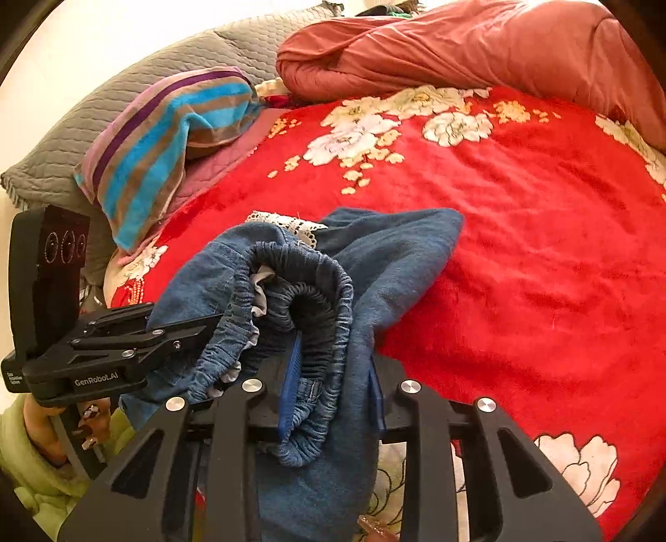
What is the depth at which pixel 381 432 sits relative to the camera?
0.203ft

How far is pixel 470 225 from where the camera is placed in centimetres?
17.9

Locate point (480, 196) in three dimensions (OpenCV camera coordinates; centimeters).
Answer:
(13.5, -7.0, 19.5)

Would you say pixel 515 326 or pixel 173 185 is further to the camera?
pixel 173 185

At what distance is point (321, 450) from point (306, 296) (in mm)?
70

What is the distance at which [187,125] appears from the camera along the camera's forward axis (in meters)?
0.451

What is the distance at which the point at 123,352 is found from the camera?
0.294 ft

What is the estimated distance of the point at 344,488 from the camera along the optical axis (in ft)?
0.269

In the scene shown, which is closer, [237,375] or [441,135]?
[237,375]

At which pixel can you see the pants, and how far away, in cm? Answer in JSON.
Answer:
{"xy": [400, 259], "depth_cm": 13.3}

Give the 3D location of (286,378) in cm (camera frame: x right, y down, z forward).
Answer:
(-1.6, 3.7, 8.4)

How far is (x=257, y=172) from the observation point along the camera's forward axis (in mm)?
428

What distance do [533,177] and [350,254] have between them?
212mm

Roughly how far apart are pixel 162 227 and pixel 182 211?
0.124 metres

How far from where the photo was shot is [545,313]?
112 mm

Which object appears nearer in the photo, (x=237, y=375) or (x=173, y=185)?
(x=237, y=375)

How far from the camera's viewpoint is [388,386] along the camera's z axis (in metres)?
0.080

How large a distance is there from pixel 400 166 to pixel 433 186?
60 mm

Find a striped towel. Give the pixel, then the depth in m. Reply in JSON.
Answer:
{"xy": [167, 138], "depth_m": 0.451}
